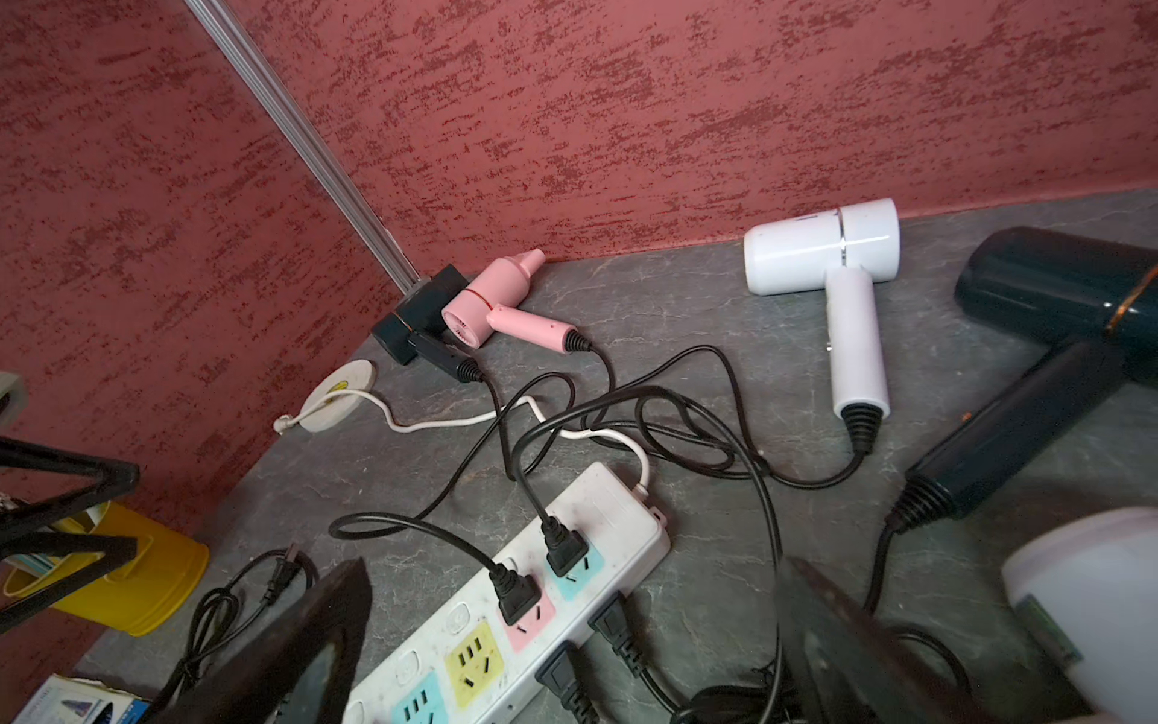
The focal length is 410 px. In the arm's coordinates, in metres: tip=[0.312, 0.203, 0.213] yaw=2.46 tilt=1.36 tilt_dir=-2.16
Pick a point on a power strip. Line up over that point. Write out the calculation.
Power strip: pixel (456, 674)
Where the gripper would land: below the picture
Offset right in the picture: about -0.153 m
Offset up in the picture: about 0.038 m
Picture right, in the arm's axes = (cos(yaw), sin(yaw)) = (cos(2.46), sin(2.46)) = (-0.777, 0.630)
Picture up, in the arm's axes = (-sin(yaw), cos(yaw)) = (-0.630, -0.777)
Move = offset right * picture right + offset up * picture up = -0.153 * (-0.777, 0.630) + 0.038 * (-0.630, -0.777) = (0.095, -0.126) m
Goal = tip + move = (0.312, 0.203) + (0.095, -0.126) = (0.407, 0.077) m
Distance to move = sqrt(0.095^2 + (-0.126)^2) = 0.158 m
Lined up before moving (within 0.02 m)? 0.158 >= 0.02, so no
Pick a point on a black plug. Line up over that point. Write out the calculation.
Black plug: pixel (516, 589)
Where the gripper would land: below the picture
Offset right in the picture: about -0.103 m
Offset up in the picture: about 0.071 m
Picture right, in the arm's axes = (cos(yaw), sin(yaw)) = (cos(2.46), sin(2.46)) = (-0.777, 0.630)
Picture up, in the arm's axes = (-sin(yaw), cos(yaw)) = (-0.630, -0.777)
Move = offset right * picture right + offset up * picture up = -0.103 * (-0.777, 0.630) + 0.071 * (-0.630, -0.777) = (0.035, -0.120) m
Goal = tip + move = (0.312, 0.203) + (0.035, -0.120) = (0.347, 0.083) m
Distance to move = sqrt(0.035^2 + (-0.120)^2) = 0.125 m
Lined up before moving (within 0.02 m)? 0.125 >= 0.02, so no
